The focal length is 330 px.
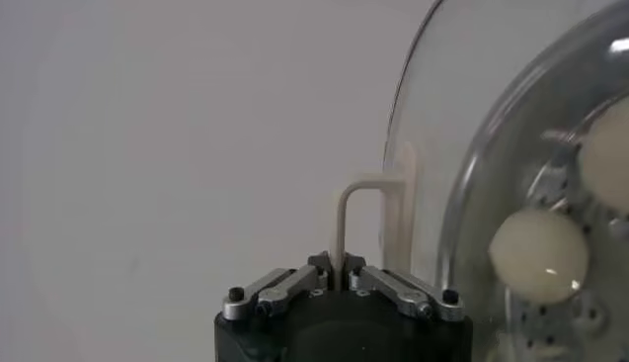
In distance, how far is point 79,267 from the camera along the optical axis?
0.557 meters

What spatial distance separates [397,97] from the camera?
0.495 m

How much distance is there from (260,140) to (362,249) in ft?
0.807

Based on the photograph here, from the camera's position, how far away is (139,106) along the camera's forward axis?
0.505 m

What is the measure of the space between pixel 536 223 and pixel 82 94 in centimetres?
61.6

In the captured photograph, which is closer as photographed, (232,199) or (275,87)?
(275,87)

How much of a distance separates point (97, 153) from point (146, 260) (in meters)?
0.192

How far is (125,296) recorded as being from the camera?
565 millimetres

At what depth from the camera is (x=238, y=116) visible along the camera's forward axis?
1.620 feet

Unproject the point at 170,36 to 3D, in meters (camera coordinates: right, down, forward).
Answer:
(-0.214, -0.215, 0.481)

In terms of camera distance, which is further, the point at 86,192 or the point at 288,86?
the point at 86,192

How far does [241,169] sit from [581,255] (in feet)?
1.392

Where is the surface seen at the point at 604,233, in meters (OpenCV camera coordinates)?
(0.210, 0.038, 0.231)

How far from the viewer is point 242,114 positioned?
49.3cm

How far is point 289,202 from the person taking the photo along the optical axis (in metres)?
0.527

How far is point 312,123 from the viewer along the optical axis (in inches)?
19.57

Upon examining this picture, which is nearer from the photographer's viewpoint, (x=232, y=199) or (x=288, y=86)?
(x=288, y=86)

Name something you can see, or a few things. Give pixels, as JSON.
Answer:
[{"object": "glass lid", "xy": [463, 148]}]
